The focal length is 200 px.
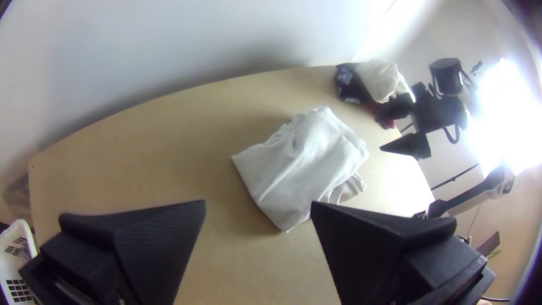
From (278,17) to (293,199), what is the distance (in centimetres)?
54.6

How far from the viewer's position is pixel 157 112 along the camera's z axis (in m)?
0.40

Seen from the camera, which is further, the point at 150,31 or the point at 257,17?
the point at 257,17

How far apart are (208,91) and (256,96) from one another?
0.13m

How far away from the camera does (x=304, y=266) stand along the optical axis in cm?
33.9

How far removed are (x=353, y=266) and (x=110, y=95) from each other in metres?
0.62

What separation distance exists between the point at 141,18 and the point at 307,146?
18.49 inches

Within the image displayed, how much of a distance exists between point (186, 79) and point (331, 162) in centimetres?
49.1

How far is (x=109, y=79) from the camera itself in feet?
1.23

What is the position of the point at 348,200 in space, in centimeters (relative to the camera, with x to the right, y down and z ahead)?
(22.5, 10.8, 43.5)

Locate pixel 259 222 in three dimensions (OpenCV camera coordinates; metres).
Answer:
(0.004, 0.127, 0.357)

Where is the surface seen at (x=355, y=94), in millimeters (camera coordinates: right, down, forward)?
(330, -209, 570)

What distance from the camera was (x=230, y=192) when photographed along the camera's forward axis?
1.206 ft

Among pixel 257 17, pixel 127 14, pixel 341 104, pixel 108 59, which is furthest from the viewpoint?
pixel 341 104

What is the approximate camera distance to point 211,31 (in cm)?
44.7

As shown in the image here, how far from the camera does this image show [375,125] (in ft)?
2.01

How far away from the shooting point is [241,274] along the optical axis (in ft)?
1.00

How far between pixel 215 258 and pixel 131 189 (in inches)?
7.99

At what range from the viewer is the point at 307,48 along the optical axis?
2.367 ft

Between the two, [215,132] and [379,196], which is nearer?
[215,132]

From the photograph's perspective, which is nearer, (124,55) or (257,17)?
(124,55)

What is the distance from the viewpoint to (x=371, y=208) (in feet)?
1.47

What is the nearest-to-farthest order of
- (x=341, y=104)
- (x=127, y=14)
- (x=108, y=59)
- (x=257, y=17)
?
(x=127, y=14), (x=108, y=59), (x=257, y=17), (x=341, y=104)
